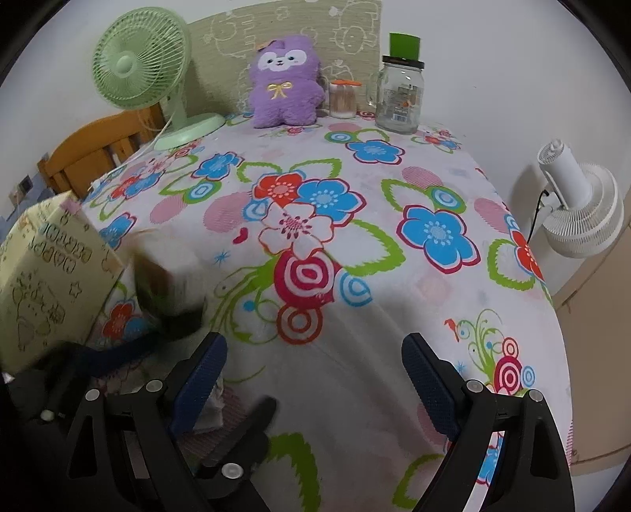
**Question:** distance from pixel <183, 207> to pixel <232, 337>?
[a] 409 mm [b] 629 mm [c] 265 mm [d] 172 mm
**Answer:** [d] 172 mm

**Question:** Is pixel <154, 229> or pixel <440, 337> the nearer one?
[a] pixel <154, 229> [b] pixel <440, 337>
**Answer:** [b] pixel <440, 337>

**Question:** Can you estimate how far pixel <430, 264> is from pixel <197, 80>?
[a] 638 mm [b] 273 mm [c] 178 mm [d] 417 mm
**Answer:** [a] 638 mm

**Question:** How far away from the viewer does pixel <197, 80> sit?
[a] 409 mm [b] 231 mm
**Answer:** [a] 409 mm

**Question:** Between pixel <232, 337> and pixel <183, 207>, which is at greater depth?
[a] pixel <232, 337> [b] pixel <183, 207>
**Answer:** [b] pixel <183, 207>

**Question:** Which is more close to camera, pixel <430, 264> or pixel <369, 402>?
[a] pixel <430, 264> [b] pixel <369, 402>
**Answer:** [b] pixel <369, 402>

